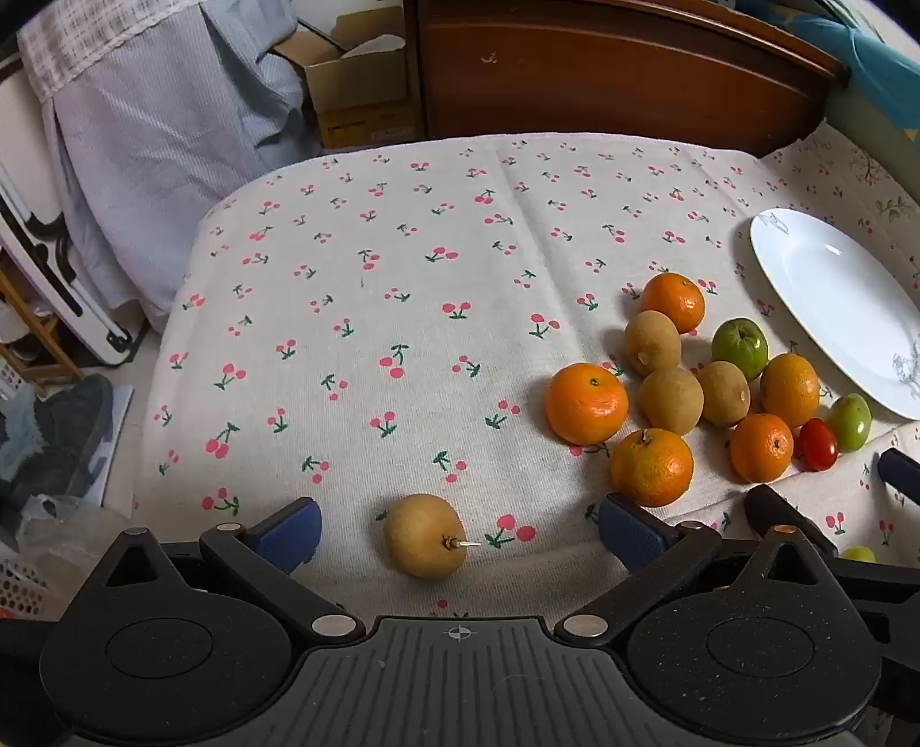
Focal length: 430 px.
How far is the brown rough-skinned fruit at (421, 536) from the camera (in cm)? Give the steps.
Real size: about 2.7 cm
Opposite edges: (384, 536), (465, 536)
Apparent size = 465 - 384 = 81 px
Depth = focal length * real size / apparent size = 430 * 2.7 / 81 = 14.3 cm
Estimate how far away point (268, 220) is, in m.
0.26
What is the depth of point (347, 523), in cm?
15.2
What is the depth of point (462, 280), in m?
0.22
